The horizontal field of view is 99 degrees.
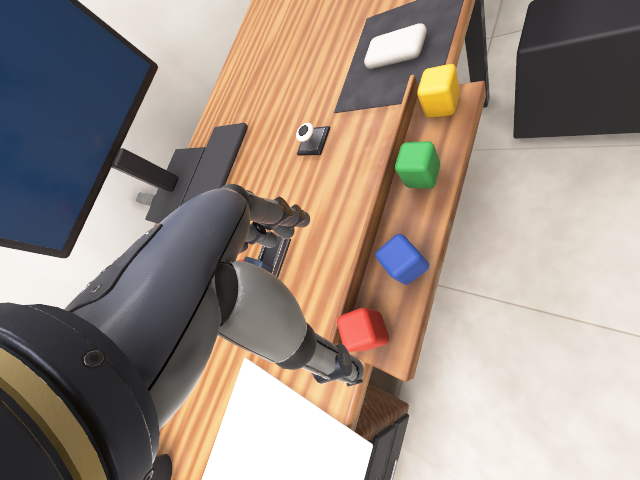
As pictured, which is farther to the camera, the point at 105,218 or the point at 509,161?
the point at 105,218

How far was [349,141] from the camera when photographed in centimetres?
56.0

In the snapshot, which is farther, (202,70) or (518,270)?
(202,70)

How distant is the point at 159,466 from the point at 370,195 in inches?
26.21

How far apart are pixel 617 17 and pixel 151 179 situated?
4.176 feet

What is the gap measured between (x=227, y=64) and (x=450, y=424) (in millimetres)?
1505

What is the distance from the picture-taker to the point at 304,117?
66.5 centimetres

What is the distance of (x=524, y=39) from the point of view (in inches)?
28.95

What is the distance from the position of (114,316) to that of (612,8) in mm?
1099

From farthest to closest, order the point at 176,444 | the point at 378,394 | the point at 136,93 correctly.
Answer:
the point at 378,394 → the point at 136,93 → the point at 176,444

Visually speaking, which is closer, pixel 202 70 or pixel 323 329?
pixel 323 329

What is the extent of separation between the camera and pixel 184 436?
22.01 inches

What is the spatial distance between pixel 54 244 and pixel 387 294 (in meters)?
0.840

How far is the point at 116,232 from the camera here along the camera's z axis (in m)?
1.214

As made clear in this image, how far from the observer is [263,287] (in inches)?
3.92

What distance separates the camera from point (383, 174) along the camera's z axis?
0.403 m

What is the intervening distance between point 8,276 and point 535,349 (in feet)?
5.997

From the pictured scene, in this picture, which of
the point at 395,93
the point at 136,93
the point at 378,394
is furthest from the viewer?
the point at 378,394

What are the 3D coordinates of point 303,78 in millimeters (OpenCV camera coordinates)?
(-44, -428, 718)

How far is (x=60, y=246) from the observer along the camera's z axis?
27.74 inches

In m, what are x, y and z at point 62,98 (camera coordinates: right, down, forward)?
(-0.630, -0.346, 0.663)

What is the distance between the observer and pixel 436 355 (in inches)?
39.56

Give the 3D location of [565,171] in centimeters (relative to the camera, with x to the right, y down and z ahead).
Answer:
(87.2, -24.3, 96.3)
